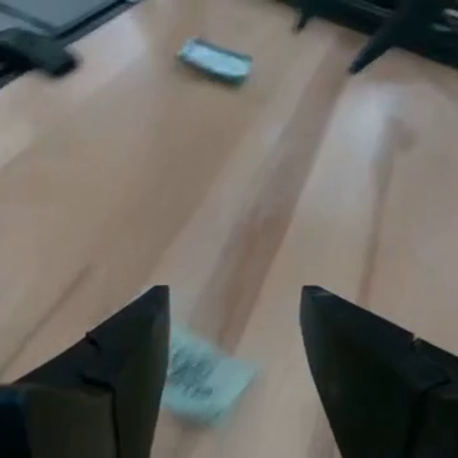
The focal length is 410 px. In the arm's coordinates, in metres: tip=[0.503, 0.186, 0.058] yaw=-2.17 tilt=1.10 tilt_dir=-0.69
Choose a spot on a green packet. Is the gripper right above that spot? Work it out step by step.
Green packet: pixel (210, 377)
Going straight down, the gripper lands at: (196, 382)
Offset right in the picture ≈ 0.006 m
Offset up in the picture ≈ 0.003 m
Picture right, in the arm's axes = (cos(yaw), sin(yaw)) = (cos(-2.17), sin(-2.17)) = (-0.564, -0.826)
Picture up, in the arm's axes = (-sin(yaw), cos(yaw)) = (0.826, -0.564)
Move = offset right × picture right + offset up × picture up = 0.006 × (-0.564, -0.826) + 0.003 × (0.826, -0.564) = (-0.001, -0.007) m
New position = tip + move = (0.503, 0.186) + (-0.001, -0.007) = (0.502, 0.179) m
Distance to move = √((-0.001)² + (-0.007)²) = 0.007 m
Lined up (within 0.02 m)? 0.007 < 0.02, so yes
